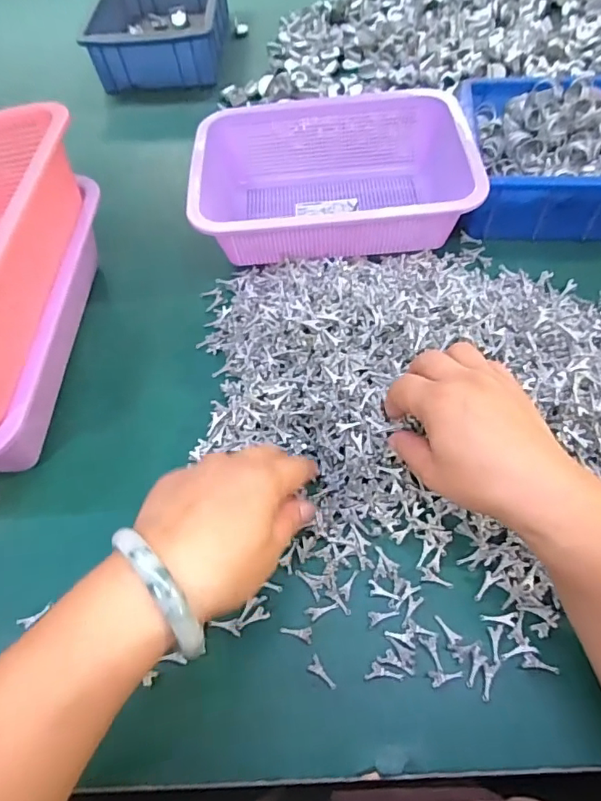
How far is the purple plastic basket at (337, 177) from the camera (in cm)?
51.6
